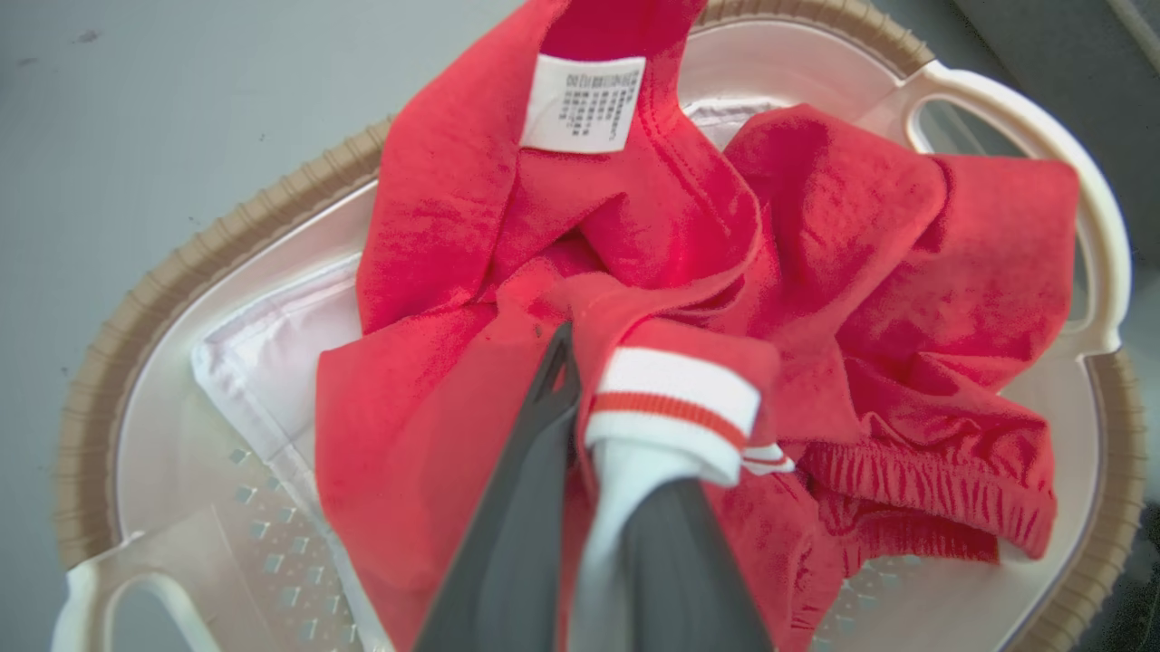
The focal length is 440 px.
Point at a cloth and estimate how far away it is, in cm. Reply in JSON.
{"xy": [827, 245], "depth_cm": 13.8}
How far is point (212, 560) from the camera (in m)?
0.123
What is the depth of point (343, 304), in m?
0.150
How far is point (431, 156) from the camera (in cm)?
11.5
